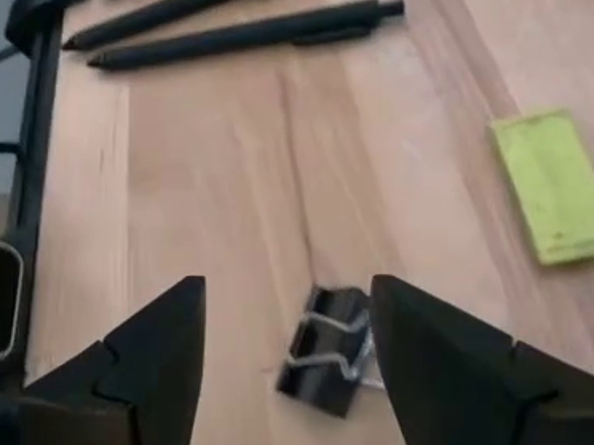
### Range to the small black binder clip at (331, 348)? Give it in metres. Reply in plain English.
About 0.139 meters from the camera.

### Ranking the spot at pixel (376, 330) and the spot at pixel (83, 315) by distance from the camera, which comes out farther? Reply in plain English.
The spot at pixel (83, 315).

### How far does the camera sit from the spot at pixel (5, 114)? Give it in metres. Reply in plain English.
Its depth is about 1.559 meters.

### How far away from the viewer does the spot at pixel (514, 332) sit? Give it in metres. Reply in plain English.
Approximately 0.138 meters.

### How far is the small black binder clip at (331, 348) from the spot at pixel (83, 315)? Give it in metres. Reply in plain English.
Looks like 0.093 meters.

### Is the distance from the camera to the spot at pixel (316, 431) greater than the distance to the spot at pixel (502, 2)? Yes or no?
No.

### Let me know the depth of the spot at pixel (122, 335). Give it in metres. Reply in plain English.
Close to 0.075 meters.

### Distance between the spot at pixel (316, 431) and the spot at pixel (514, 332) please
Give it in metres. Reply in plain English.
Just about 0.057 meters.

